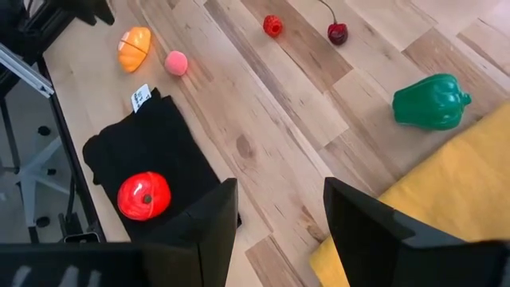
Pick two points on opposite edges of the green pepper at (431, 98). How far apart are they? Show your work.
Physical size ≈ 4.7 cm
Edge pixels: (431, 75), (431, 130)
Size in the image = 130 - 75 = 55 px
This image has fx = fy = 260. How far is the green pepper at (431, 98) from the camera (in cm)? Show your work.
Depth = focal length · physical size / size in the image = 260 · 4.7 / 55 = 22.2 cm
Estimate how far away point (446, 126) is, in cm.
21.9
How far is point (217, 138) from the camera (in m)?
0.331
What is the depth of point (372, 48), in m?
0.279
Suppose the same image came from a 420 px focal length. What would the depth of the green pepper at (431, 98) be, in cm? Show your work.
Depth = focal length · physical size / size in the image = 420 · 4.7 / 55 = 35.9 cm
